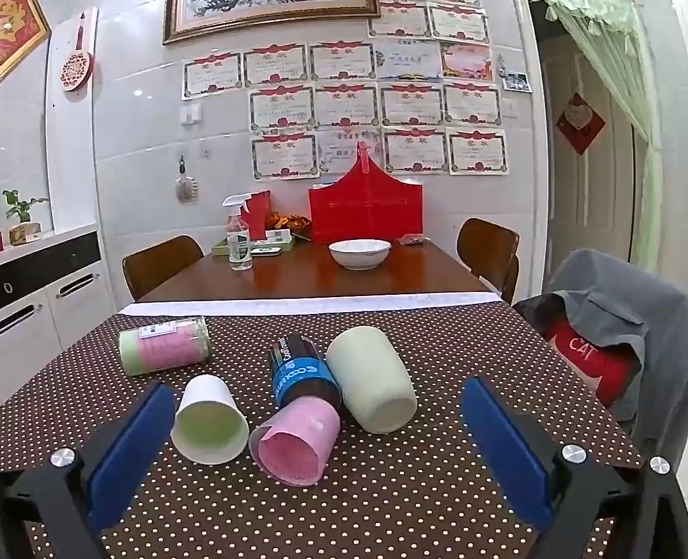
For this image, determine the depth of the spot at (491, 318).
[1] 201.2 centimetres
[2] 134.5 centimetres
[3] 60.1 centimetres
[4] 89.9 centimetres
[3]
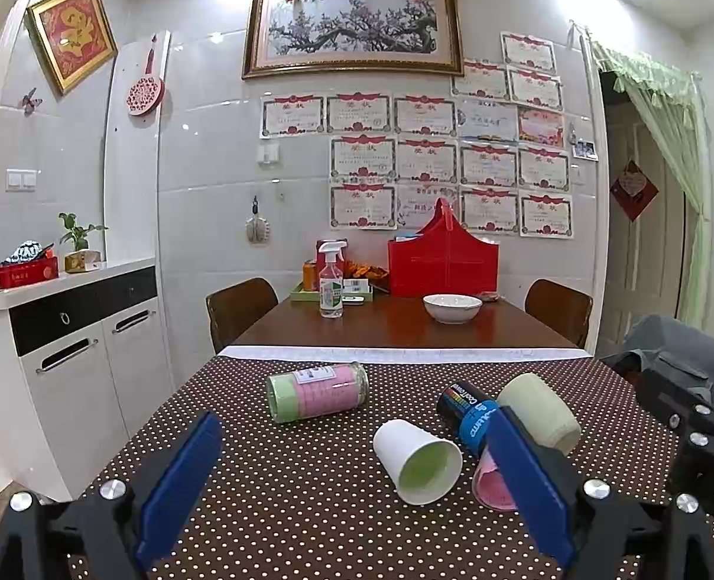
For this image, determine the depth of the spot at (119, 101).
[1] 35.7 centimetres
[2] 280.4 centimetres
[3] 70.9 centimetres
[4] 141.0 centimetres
[4]
